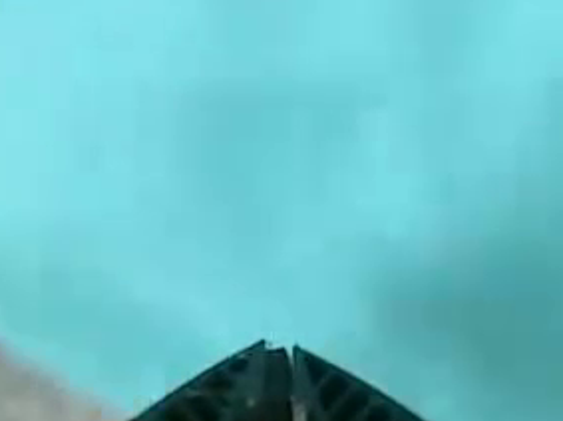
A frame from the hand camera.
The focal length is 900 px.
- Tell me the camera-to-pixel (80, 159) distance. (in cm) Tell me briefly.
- The depth is 16.1cm.
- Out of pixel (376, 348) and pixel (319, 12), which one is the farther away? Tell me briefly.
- I'd go with pixel (376, 348).
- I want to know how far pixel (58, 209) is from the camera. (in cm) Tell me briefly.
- I'd say 16.6cm.
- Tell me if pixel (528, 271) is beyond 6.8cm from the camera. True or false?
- true
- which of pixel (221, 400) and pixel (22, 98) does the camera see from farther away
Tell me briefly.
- Pixel (22, 98) is the farther one.
